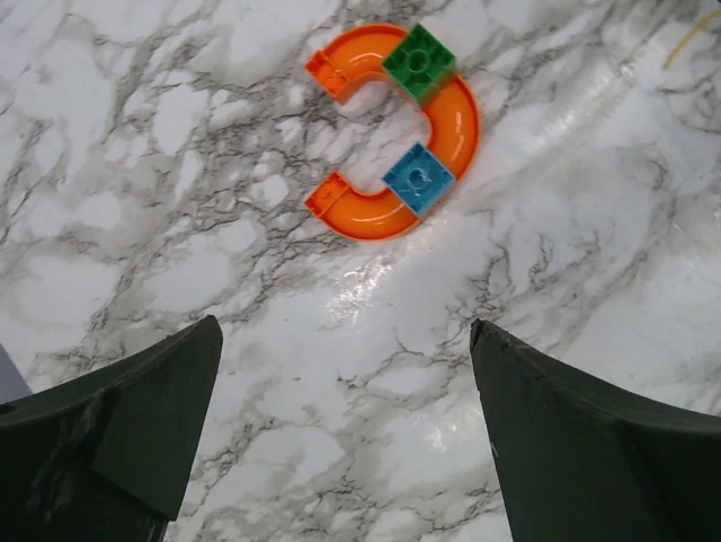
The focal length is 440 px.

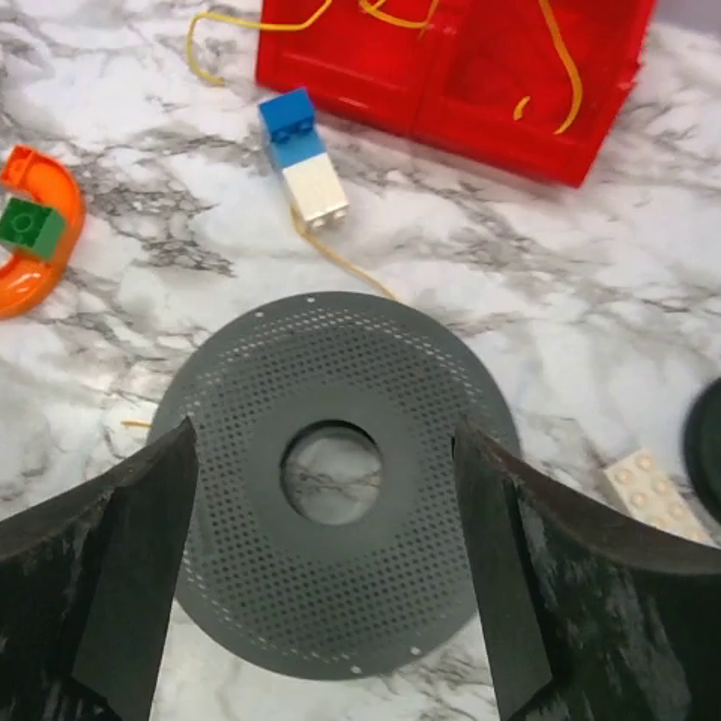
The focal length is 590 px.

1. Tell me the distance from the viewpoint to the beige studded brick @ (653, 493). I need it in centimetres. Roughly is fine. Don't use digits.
thirty-five centimetres
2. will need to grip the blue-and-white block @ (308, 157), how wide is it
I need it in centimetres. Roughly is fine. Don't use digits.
four centimetres
